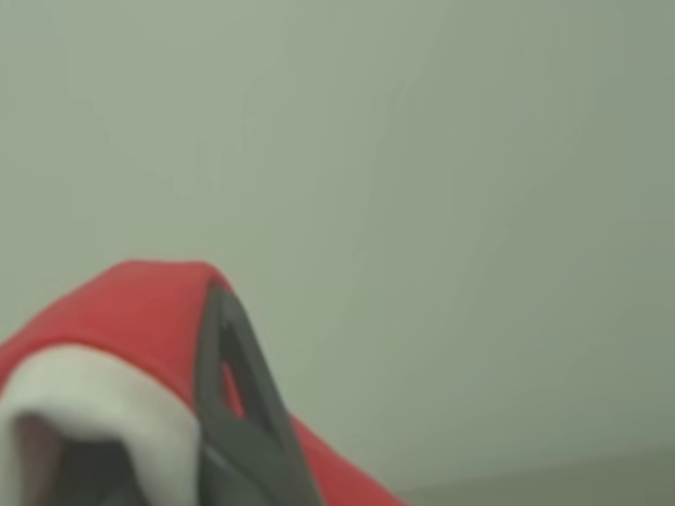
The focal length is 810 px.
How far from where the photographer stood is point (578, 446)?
102.2cm

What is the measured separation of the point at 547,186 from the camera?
0.94m

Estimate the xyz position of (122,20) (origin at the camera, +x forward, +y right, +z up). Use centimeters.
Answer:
(71.3, -19.5, 21.2)

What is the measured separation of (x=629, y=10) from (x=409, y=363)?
17.57 inches

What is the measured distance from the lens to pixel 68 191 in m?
0.72

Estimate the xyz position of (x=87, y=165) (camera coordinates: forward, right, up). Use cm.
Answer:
(72.4, -23.1, 8.3)

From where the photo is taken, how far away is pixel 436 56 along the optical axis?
0.85 meters

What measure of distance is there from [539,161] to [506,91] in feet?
0.29

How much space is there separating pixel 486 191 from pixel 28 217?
479 mm

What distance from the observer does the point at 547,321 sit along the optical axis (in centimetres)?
97.6

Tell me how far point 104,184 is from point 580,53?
0.53 m

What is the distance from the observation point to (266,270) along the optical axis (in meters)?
0.82

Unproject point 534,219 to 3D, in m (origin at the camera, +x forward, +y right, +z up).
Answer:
(0.942, 0.207, 0.038)

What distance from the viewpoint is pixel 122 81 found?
72.3cm

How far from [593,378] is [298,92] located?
499mm

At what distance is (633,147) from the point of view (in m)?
0.98

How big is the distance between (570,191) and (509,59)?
16.6cm

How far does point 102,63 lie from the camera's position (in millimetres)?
712
